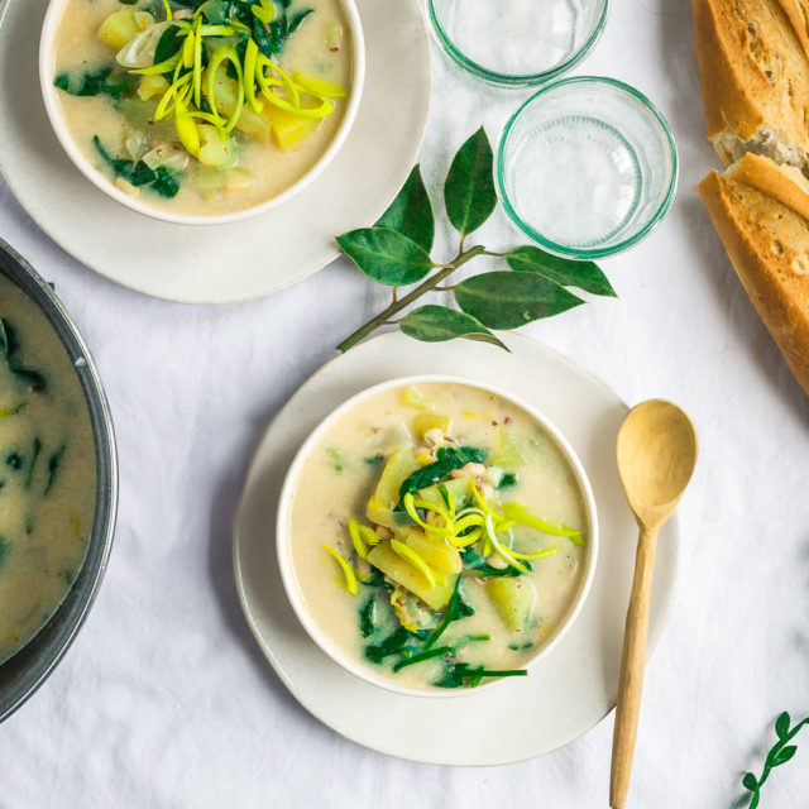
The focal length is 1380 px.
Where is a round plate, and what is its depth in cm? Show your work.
Location: (515, 700)
Endpoints: (427, 344), (484, 761)
Size in the image = √((484 - 427)² + (761 - 344)²) = 421 px
Real size ≈ 20.2 cm
Depth = focal length × real size / size in the image = 1380 × 20.2 / 421 = 66.2 cm
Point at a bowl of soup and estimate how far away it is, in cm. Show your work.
Location: (436, 536)
Endpoints: (305, 445), (570, 625)
Size in the image = √((570 - 305)² + (625 - 445)²) = 320 px
Real size ≈ 14.7 cm
Depth = focal length × real size / size in the image = 1380 × 14.7 / 320 = 63.4 cm
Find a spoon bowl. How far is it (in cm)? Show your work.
Location: (656, 458)
Endpoints: (650, 523), (661, 400)
Size in the image = √((661 - 650)² + (523 - 400)²) = 123 px
Real size ≈ 6.0 cm
Depth = focal length × real size / size in the image = 1380 × 6.0 / 123 = 67.3 cm
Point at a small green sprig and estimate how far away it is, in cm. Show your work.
Location: (477, 292)
Endpoints: (338, 237), (613, 295)
Size in the image = √((613 - 338)² + (295 - 237)²) = 281 px
Real size ≈ 13.5 cm
Depth = focal length × real size / size in the image = 1380 × 13.5 / 281 = 66.3 cm
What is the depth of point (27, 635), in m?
0.62
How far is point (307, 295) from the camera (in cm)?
67.8
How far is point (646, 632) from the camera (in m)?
0.66
